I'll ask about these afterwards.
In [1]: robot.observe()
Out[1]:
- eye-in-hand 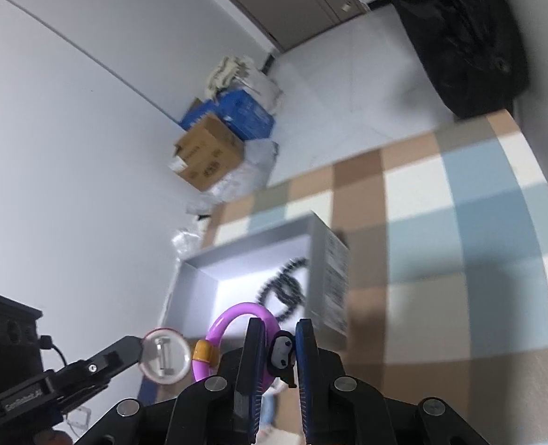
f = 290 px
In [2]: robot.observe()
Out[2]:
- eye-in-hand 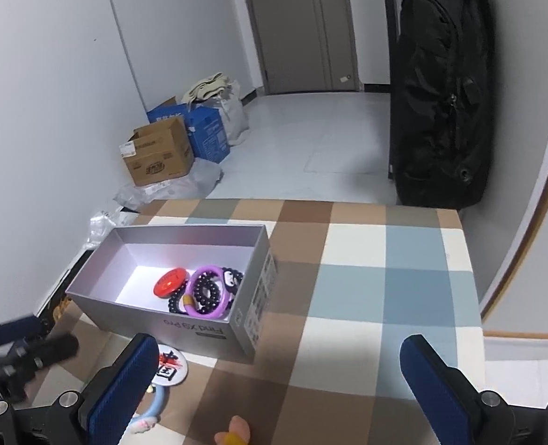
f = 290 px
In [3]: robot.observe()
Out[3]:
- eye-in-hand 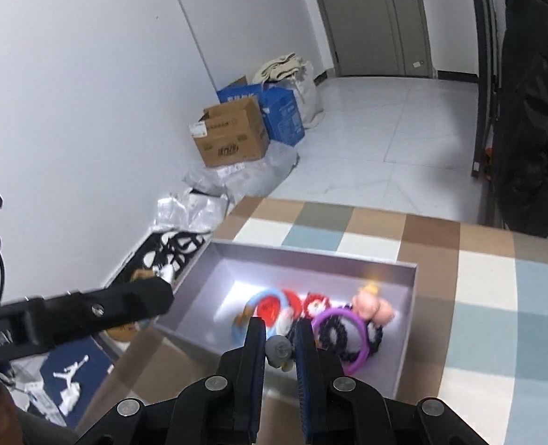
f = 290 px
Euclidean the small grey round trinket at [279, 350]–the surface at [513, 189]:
472 mm
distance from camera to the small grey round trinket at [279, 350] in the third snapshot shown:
108 mm
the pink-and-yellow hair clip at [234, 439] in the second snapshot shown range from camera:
140 mm
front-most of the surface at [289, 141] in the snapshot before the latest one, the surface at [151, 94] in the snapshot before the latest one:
the surface at [151, 94] in the snapshot before the latest one
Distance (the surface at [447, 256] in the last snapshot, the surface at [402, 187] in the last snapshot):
814 mm
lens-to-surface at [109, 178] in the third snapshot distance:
911 mm
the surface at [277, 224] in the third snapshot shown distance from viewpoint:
350 mm
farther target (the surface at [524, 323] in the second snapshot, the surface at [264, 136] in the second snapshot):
the surface at [264, 136] in the second snapshot
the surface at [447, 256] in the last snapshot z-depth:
244 mm
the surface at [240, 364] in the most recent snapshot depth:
83 mm
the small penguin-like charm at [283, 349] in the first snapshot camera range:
107 mm
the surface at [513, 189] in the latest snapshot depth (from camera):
352 mm
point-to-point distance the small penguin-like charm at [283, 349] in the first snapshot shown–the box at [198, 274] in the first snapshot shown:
246 mm
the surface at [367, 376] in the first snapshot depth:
180 mm
